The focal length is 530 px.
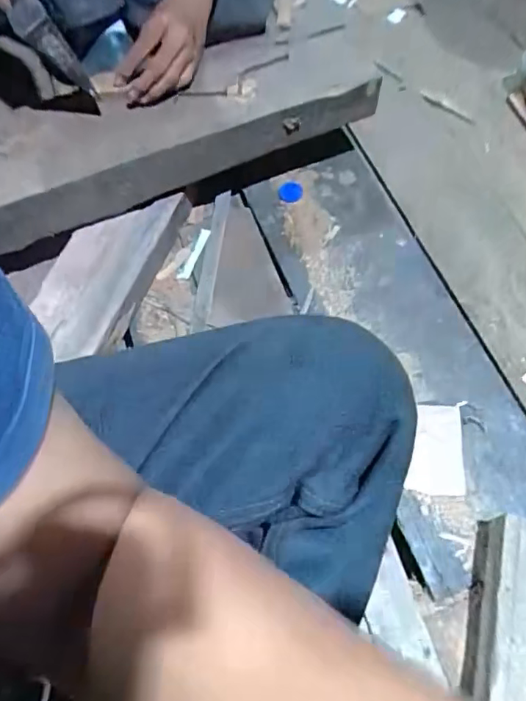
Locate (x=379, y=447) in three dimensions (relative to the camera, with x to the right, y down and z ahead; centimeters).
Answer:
(7.4, 6.2, 33.6)

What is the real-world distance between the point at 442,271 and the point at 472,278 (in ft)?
0.123

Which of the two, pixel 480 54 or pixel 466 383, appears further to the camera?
pixel 480 54

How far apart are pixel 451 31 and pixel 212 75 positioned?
0.593 metres

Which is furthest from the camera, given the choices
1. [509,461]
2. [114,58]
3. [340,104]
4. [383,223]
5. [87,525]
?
[114,58]

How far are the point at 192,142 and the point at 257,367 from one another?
40.7 cm

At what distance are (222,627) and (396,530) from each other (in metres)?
0.421

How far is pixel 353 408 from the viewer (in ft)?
1.113

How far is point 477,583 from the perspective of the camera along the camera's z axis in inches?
21.52

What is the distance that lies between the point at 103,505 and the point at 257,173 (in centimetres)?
60.4

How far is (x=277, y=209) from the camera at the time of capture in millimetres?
748

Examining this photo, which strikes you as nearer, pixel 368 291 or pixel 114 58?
pixel 368 291

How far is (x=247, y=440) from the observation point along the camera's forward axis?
346mm

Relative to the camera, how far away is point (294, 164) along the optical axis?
2.515 ft

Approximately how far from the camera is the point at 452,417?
618mm

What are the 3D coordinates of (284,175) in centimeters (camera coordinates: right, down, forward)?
(3.1, -25.2, 76.5)

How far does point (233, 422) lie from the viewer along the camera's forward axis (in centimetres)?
35.1

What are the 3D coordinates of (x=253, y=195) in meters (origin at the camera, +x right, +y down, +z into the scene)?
(-0.014, -0.225, 0.769)

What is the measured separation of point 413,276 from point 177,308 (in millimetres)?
313

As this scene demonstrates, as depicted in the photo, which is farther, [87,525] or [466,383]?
[466,383]

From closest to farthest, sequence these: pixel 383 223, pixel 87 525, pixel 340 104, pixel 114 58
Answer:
pixel 87 525 → pixel 340 104 → pixel 383 223 → pixel 114 58

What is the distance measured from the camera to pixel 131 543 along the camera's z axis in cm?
23.8

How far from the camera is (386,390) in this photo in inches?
13.52
